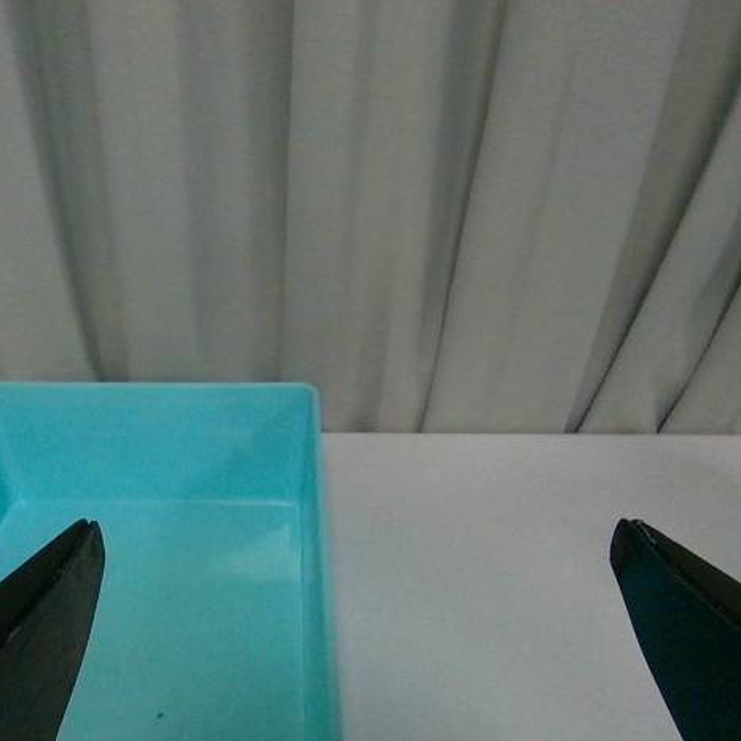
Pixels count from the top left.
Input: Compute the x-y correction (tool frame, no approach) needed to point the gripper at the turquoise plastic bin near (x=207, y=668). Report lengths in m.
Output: 0.057 m left, then 0.254 m down.
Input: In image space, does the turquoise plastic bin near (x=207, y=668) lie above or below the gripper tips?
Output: Below.
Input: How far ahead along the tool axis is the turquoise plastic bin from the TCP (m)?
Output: 0.161 m.
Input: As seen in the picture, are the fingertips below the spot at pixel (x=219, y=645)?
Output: No.
